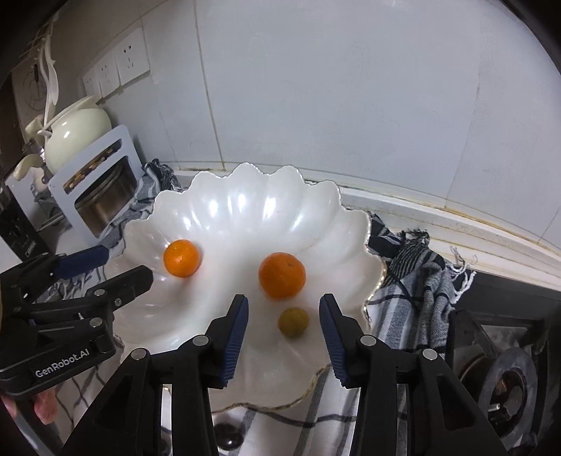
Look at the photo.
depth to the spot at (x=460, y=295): 8 inches
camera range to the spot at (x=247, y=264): 10 inches
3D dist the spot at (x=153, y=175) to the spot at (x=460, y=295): 20 inches
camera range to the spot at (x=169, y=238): 10 inches
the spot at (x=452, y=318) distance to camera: 6 inches
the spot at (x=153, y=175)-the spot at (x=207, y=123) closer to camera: The spot at (x=207, y=123)
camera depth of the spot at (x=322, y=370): 5 inches
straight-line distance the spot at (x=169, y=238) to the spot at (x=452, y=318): 13 inches
